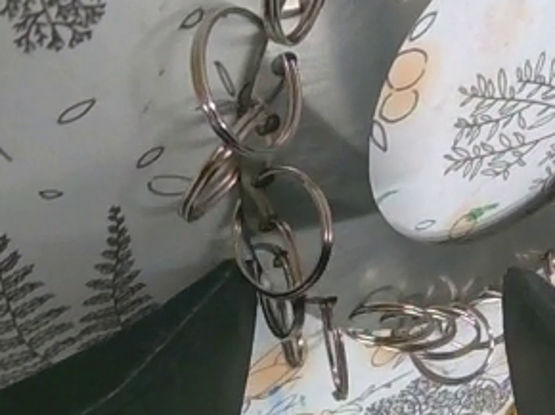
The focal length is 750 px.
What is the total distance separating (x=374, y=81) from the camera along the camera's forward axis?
13.7 cm

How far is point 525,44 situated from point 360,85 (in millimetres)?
43

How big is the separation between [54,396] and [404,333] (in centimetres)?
12.8

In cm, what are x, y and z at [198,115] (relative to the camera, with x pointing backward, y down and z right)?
(-12.4, -1.5, -1.2)

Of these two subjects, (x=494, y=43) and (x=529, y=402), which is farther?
(x=494, y=43)

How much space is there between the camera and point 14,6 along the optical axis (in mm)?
99

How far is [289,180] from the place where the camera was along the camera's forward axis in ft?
0.464

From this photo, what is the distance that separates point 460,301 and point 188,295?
4.03 inches

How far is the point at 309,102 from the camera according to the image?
133mm

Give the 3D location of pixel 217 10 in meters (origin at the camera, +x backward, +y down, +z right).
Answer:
(-0.113, -0.029, -0.009)

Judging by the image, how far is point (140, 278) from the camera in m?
0.141

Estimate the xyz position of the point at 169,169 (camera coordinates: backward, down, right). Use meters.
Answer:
(-0.128, -0.006, -0.018)

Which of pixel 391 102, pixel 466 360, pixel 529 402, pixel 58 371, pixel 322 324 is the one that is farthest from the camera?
pixel 466 360

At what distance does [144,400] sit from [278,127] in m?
0.060

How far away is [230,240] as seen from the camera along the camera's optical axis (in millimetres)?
146

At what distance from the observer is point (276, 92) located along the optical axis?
0.421ft

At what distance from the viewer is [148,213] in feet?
0.434

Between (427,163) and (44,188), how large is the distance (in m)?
0.080

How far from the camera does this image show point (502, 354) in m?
0.247

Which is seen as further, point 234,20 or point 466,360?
point 466,360

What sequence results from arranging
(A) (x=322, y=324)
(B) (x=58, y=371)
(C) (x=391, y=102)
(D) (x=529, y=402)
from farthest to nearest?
(A) (x=322, y=324) > (C) (x=391, y=102) > (D) (x=529, y=402) > (B) (x=58, y=371)

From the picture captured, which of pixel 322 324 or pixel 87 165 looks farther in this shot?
pixel 322 324

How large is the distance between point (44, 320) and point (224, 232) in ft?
0.113
